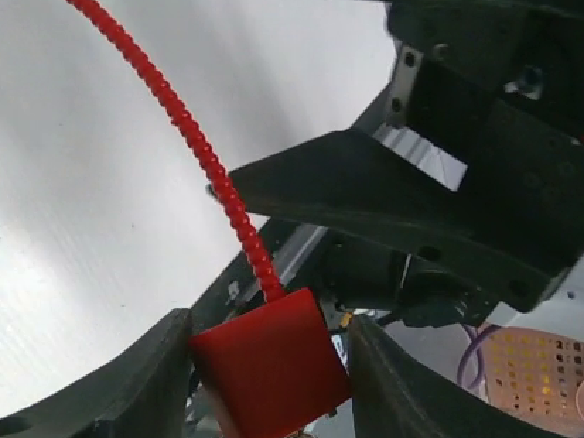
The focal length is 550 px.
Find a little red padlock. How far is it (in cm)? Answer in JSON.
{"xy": [270, 370], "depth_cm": 13.6}
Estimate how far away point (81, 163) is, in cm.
28.2
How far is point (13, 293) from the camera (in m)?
0.253
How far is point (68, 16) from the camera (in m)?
0.276
